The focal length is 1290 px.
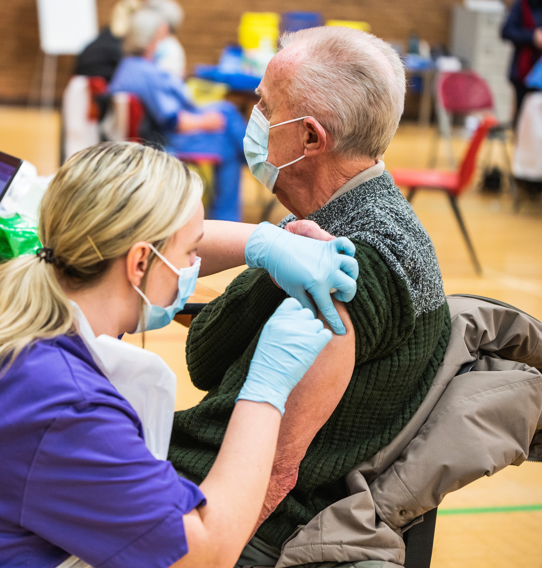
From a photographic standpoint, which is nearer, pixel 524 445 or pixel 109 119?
pixel 524 445

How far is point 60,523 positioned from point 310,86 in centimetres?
100

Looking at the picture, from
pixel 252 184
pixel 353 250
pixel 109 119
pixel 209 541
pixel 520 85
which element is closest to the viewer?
pixel 209 541

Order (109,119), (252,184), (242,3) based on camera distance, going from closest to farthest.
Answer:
(109,119) → (252,184) → (242,3)

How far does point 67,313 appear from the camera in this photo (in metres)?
1.72

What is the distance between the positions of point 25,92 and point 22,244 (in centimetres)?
1679

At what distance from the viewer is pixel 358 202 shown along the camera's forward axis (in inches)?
89.0

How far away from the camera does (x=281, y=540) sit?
84.7 inches

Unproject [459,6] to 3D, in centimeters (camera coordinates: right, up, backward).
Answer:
(302, 444, -2062)

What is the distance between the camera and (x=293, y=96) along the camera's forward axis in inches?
90.9

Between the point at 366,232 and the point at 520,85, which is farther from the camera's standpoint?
the point at 520,85

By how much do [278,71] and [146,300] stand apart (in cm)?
65

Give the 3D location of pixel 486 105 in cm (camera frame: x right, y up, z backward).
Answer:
(204, 169, -1222)

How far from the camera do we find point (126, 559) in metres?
1.56

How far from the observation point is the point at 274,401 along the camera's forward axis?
178 centimetres

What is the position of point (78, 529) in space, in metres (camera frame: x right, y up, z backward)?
(-0.23, -0.29, -1.54)

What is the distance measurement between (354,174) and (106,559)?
1012 mm

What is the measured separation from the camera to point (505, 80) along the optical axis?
19844 millimetres

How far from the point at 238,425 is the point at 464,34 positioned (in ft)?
62.7

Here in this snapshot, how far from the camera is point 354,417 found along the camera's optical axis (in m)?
2.17

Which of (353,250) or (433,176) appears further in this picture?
(433,176)

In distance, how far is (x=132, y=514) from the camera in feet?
5.03

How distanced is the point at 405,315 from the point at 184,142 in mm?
6928
